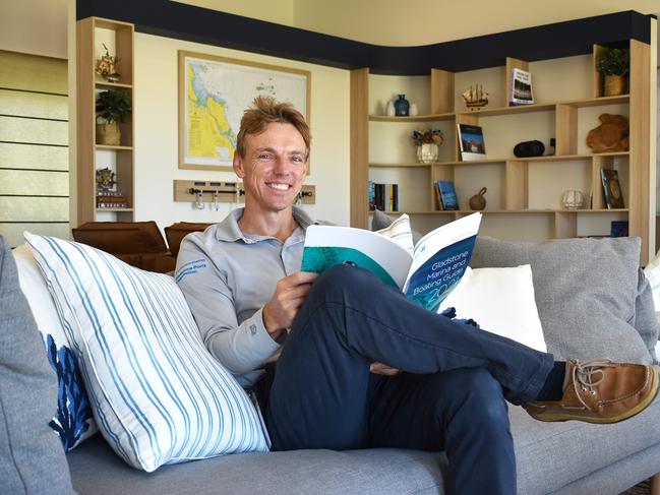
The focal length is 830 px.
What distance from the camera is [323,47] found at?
715 centimetres

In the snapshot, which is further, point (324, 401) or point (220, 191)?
point (220, 191)

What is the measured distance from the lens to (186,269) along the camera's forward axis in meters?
2.05

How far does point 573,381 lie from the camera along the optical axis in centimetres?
165

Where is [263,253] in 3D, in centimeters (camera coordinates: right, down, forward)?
(-17, 2, 214)

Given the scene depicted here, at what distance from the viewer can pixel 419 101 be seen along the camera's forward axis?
769cm

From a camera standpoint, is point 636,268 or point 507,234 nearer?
point 636,268

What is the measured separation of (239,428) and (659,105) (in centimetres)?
688

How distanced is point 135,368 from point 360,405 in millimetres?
471

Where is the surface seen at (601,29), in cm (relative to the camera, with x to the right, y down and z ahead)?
(208, -167, 635)

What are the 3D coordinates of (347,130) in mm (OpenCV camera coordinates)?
(159, -1078, 7633)

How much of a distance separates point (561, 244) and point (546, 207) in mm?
4554

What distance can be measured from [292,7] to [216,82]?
271 centimetres

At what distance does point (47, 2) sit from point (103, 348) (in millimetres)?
6536

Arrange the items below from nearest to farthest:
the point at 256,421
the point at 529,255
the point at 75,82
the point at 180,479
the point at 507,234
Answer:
1. the point at 180,479
2. the point at 256,421
3. the point at 529,255
4. the point at 75,82
5. the point at 507,234

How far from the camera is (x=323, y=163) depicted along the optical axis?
24.7 feet

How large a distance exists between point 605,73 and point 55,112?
5348 millimetres

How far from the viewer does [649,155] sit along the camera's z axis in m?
6.33

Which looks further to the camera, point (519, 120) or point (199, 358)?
point (519, 120)

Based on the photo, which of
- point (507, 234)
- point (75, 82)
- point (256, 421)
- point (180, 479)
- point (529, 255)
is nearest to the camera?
point (180, 479)

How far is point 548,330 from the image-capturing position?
250 cm

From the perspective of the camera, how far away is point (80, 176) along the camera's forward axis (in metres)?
6.10

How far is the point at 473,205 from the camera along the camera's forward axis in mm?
7273
